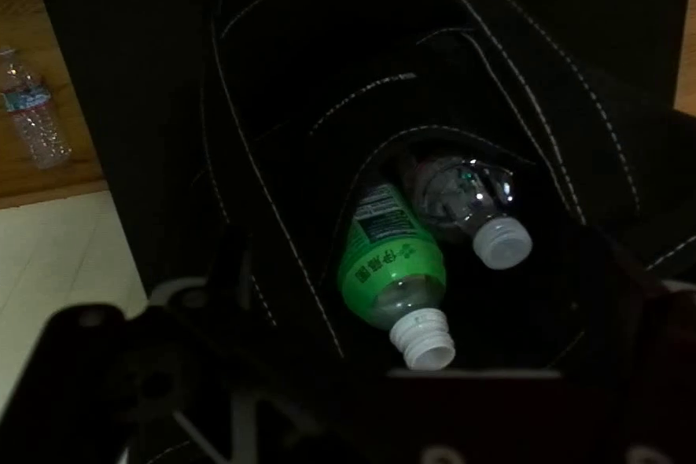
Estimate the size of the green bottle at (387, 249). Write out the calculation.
True size ≈ 10.1 cm
Edges: (379, 182), (400, 351)
Size in the image = sqrt((400 - 379)^2 + (351 - 182)^2) = 170 px
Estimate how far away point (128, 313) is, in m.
0.654
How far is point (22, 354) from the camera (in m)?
0.628
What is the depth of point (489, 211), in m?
0.311
